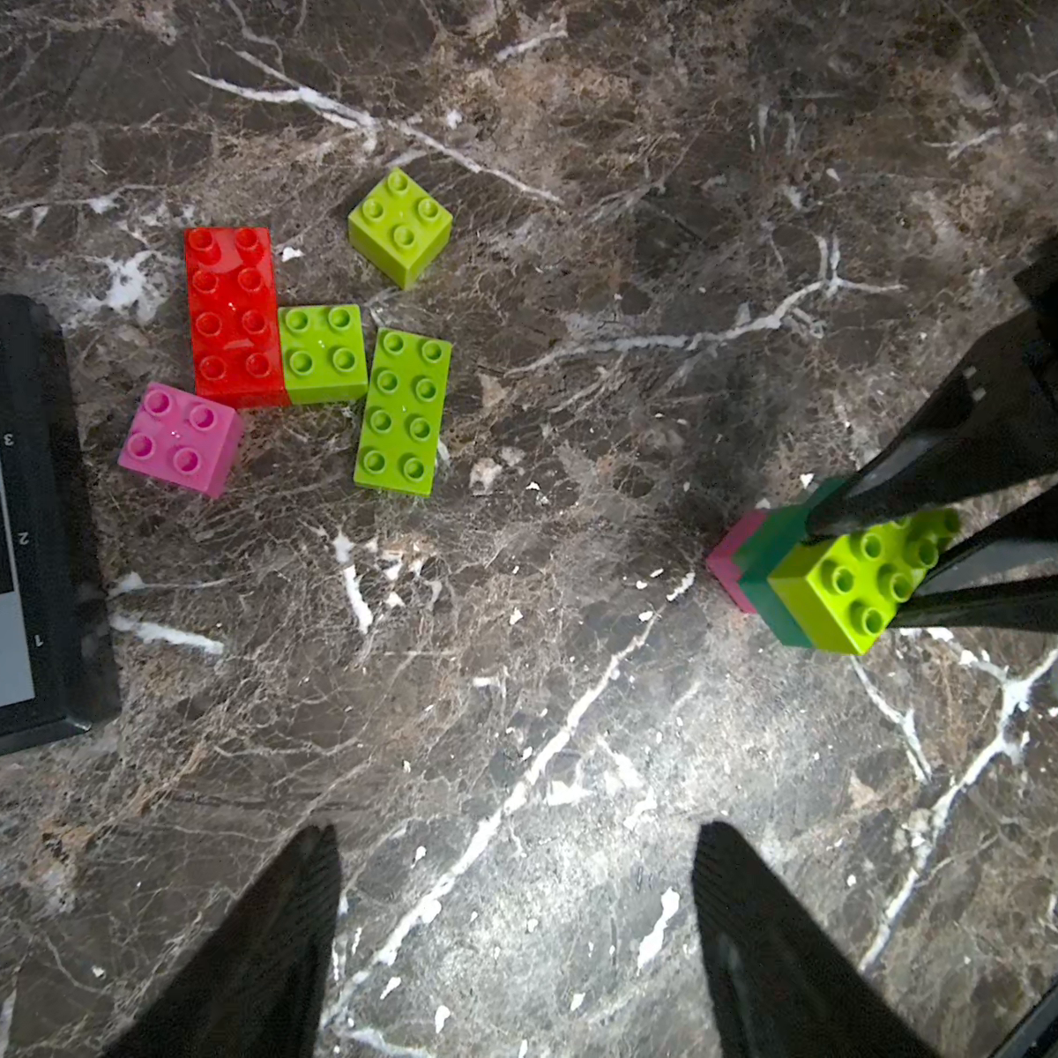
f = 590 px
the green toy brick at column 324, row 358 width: 3.1 centimetres.
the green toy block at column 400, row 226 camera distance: 24.6 centimetres.
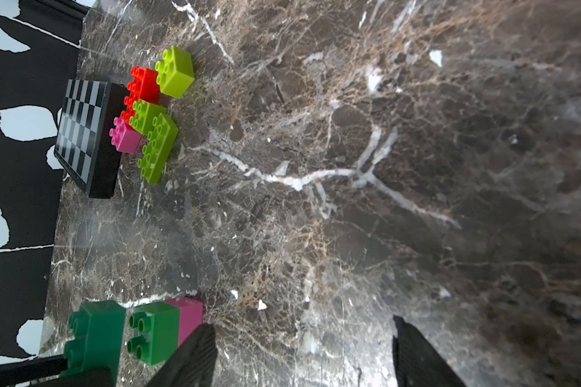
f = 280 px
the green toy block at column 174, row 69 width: 3.5 centimetres.
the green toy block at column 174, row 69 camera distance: 25.8 centimetres.
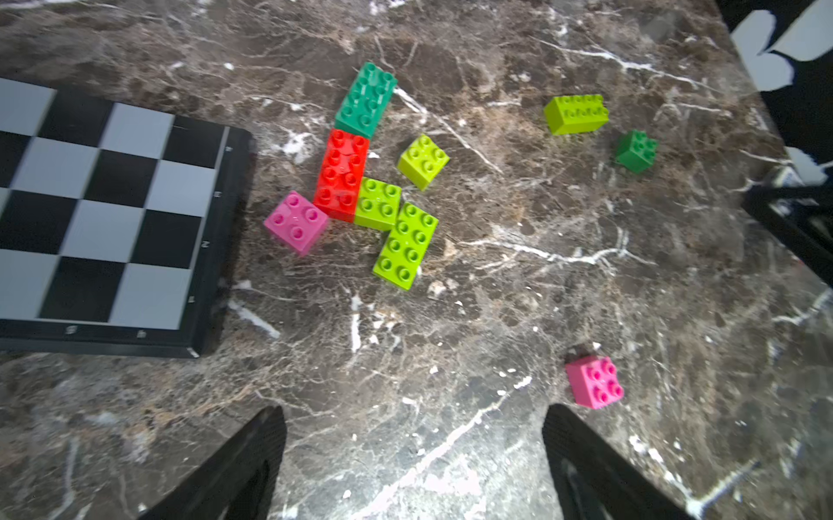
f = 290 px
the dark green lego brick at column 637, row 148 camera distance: 32.3 centimetres.
